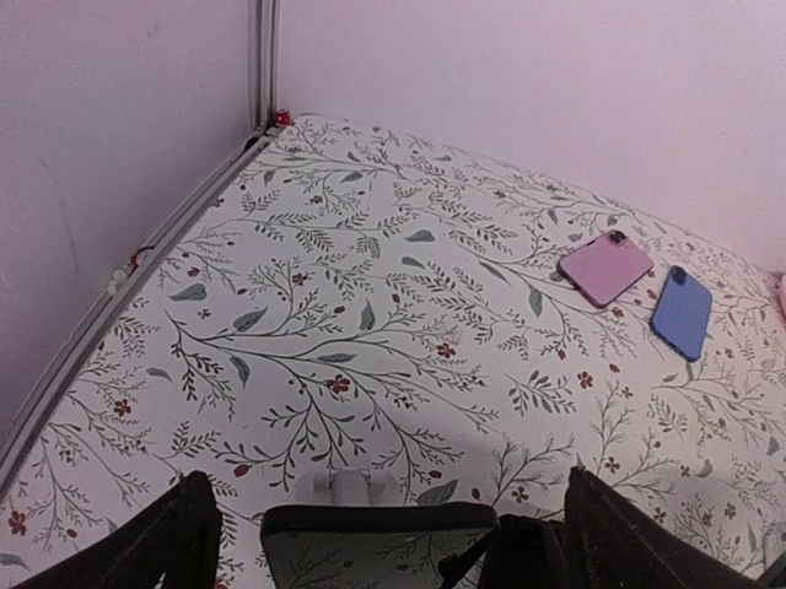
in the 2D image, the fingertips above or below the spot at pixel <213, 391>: below
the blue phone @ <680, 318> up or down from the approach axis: down
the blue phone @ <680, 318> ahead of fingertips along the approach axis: 11.0 in
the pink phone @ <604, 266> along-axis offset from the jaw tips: 13.1 in
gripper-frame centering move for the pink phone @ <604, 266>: right 9.4 in; down 2.9 in
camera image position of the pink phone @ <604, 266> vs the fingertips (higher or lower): higher
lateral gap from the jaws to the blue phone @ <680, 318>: right 12.8 in
